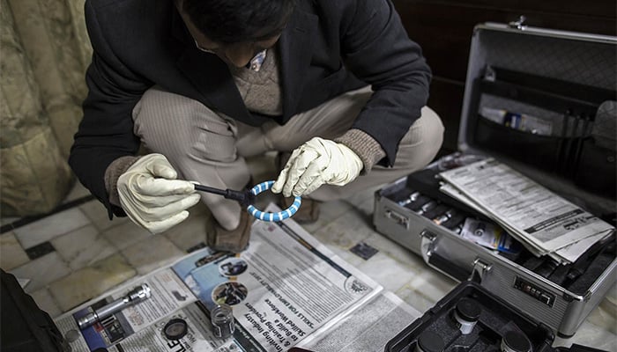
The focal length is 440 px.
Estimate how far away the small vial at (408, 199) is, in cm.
100.6
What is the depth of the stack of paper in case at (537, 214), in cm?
91.3
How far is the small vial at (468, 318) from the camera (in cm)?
68.8
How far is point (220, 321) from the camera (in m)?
0.748
